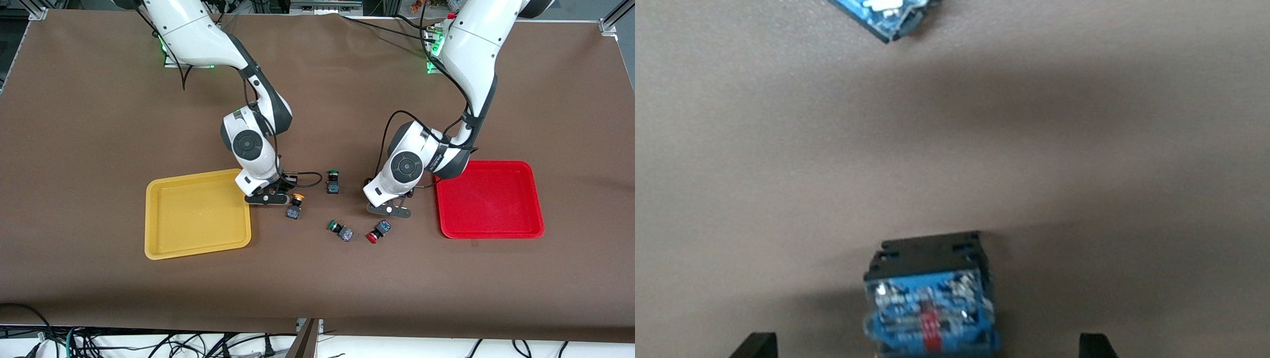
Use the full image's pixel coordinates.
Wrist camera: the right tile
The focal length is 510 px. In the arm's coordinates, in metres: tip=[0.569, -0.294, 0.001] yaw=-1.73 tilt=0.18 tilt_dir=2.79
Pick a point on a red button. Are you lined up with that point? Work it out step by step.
Red button: at (932, 337)
Going straight down, the gripper lands at: (929, 344)
Offset right in the image ≈ 0.002 m
Offset up in the image ≈ 0.012 m
Image right, in the arm's axes = (cos(yaw), sin(yaw)) = (cos(-1.73), sin(-1.73)) = (-0.159, -0.987)
Image up, in the arm's axes = (-sin(yaw), cos(yaw)) = (0.987, -0.159)
Move = offset right * image right + offset up * image up = 0.002 * (-0.159, -0.987) + 0.012 * (0.987, -0.159) = (0.012, -0.004) m
Target = tip + move = (0.569, -0.294) + (0.012, -0.004) = (0.581, -0.298) m
Distance to move = sqrt(0.012^2 + (-0.004)^2) = 0.013 m
Lined up (within 0.02 m)? 0.013 < 0.02, so yes
